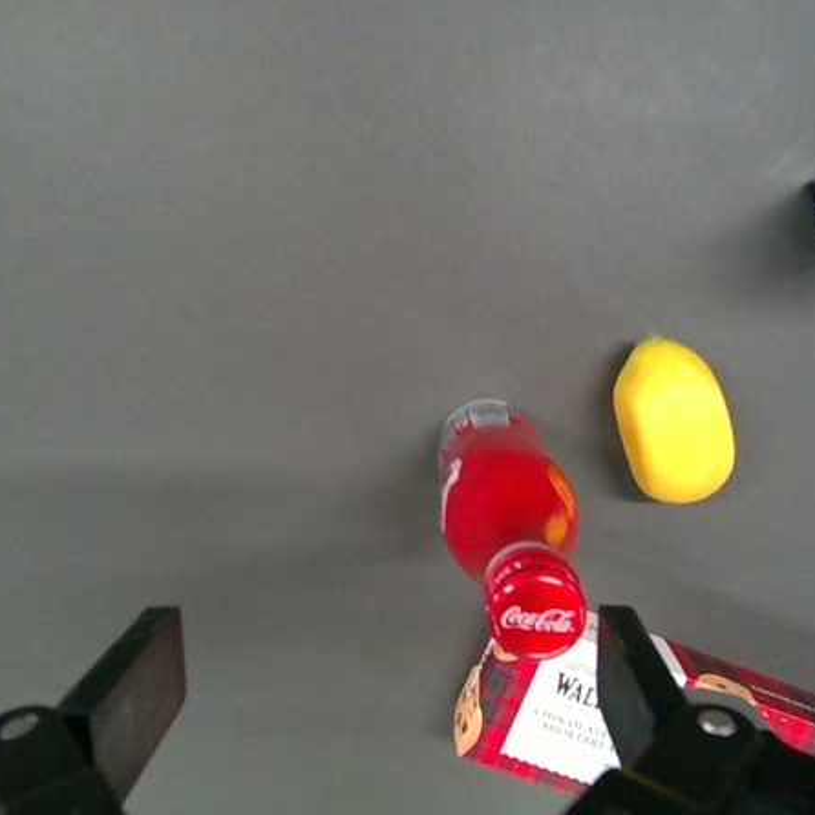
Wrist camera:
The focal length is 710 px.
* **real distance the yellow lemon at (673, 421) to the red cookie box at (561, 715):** 6.3 in
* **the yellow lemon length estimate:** 3.2 in
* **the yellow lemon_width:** 2.0 in
